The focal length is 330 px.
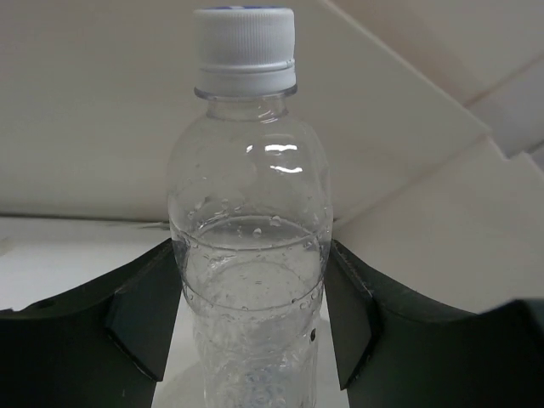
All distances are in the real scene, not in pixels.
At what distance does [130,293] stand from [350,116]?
1.805ft

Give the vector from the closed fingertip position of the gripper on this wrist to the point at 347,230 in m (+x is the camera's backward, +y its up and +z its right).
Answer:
(-0.939, -0.060, 0.271)

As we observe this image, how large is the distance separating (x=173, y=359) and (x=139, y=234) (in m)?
0.246

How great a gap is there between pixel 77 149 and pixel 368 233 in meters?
0.827

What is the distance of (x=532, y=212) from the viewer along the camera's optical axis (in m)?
0.727

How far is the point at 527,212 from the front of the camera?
28.90 inches

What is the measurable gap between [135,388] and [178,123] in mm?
427

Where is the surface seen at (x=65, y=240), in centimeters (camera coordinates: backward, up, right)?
(-56.9, -5.7, -34.3)

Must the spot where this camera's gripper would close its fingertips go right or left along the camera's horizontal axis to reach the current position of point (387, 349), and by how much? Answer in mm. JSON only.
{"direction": "right", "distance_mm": 31}

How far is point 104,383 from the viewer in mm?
77

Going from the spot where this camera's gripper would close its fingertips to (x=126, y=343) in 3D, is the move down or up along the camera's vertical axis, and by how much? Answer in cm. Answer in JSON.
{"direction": "down", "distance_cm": 1.9}

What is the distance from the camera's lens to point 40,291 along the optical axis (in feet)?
1.671

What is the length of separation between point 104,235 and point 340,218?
2.209 ft

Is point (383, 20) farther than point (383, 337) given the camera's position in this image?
Yes

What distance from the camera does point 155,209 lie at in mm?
668

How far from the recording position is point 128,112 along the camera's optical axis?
0.433 metres

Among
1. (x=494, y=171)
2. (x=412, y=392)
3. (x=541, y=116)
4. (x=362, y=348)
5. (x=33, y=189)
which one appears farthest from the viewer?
(x=541, y=116)

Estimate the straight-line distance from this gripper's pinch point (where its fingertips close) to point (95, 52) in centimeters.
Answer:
32.0

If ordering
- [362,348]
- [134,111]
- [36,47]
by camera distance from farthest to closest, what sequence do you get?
[134,111] > [36,47] > [362,348]

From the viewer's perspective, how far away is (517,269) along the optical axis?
2.432ft

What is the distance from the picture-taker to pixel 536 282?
0.714 meters

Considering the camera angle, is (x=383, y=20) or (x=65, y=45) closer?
(x=65, y=45)

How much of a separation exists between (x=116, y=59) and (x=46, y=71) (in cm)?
7.4

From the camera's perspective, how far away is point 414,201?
3.042ft

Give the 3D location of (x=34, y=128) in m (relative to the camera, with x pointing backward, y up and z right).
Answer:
(-0.413, 0.098, -0.290)

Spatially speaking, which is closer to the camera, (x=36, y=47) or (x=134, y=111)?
(x=36, y=47)

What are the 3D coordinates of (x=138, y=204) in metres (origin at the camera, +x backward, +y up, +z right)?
(-0.636, 0.005, -0.242)
